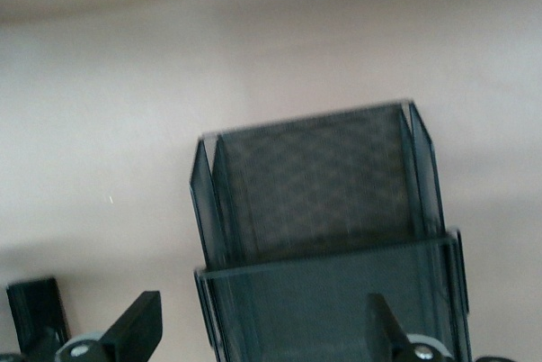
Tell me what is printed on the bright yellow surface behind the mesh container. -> The surface behind the container is not bright yellow but a plain pale beige-grey, with no printing visible.
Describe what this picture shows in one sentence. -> A dark mesh container with an open top section and another mesh panel or bin in front of it sits against a plain pale surface, with black gripper parts visible along the bottom edge.
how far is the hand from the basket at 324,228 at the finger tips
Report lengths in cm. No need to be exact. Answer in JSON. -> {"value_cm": 31}
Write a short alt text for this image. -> Dark mesh container on a pale surface, seen from a robot gripper's camera.
